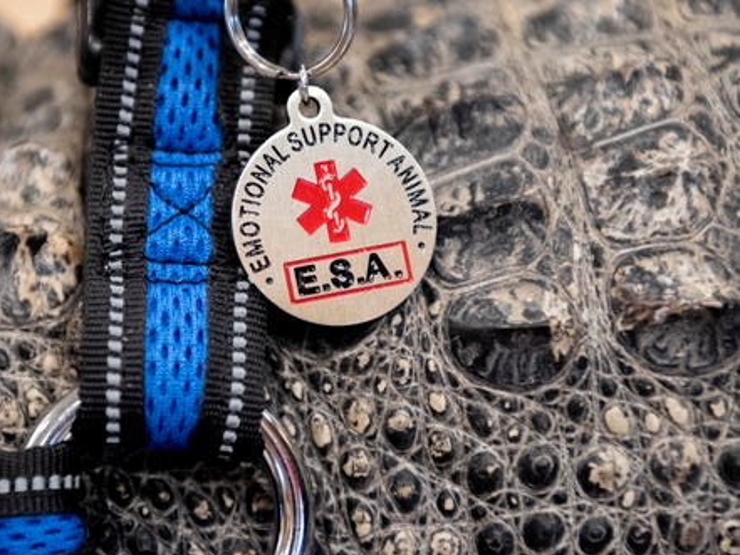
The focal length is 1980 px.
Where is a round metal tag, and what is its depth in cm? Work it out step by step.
Pixel: (333, 218)
Edges: (294, 93), (364, 321)
Apparent size = √((364 − 294)² + (321 − 93)²) = 239 px
Physical size ≈ 3.7 cm
Depth = focal length × physical size / apparent size = 1980 × 3.7 / 239 = 30.7 cm
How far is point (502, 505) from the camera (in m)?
0.31
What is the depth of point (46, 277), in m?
0.32
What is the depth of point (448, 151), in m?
0.32
